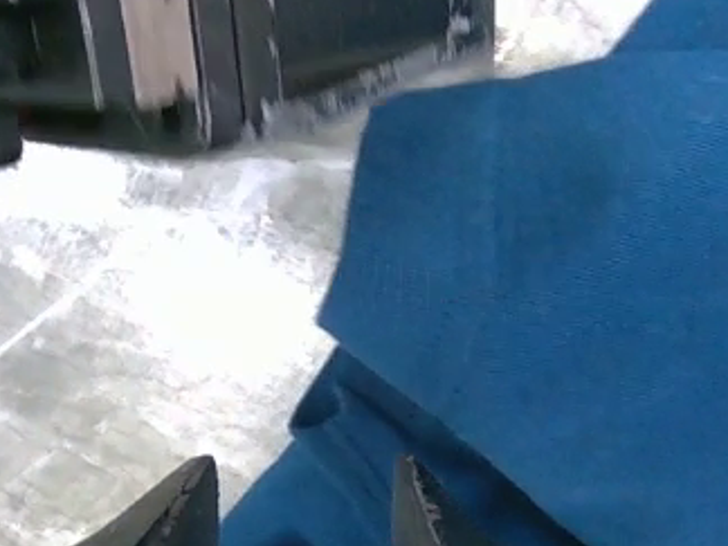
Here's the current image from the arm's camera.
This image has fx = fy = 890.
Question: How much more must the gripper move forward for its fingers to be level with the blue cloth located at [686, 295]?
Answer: It's 4.1 centimetres.

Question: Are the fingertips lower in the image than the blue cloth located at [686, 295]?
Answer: Yes.

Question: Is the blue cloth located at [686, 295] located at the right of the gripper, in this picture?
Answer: Yes

